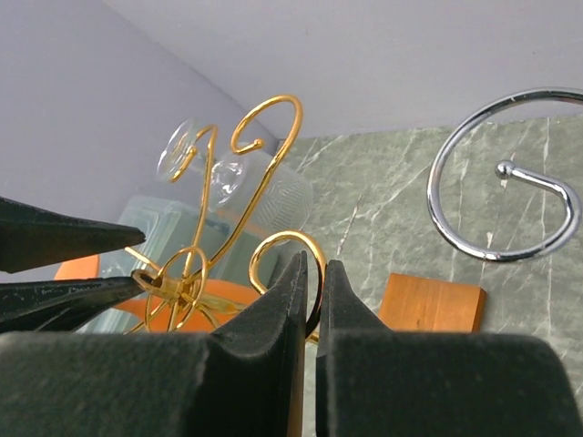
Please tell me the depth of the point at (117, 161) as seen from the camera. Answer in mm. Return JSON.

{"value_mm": 707}

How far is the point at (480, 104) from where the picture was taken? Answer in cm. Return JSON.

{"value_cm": 49.3}

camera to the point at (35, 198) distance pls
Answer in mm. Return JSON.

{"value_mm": 643}

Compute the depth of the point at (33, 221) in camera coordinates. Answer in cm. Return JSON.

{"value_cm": 20.9}

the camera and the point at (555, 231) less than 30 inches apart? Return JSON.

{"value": true}

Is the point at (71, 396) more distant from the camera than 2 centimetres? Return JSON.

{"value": true}

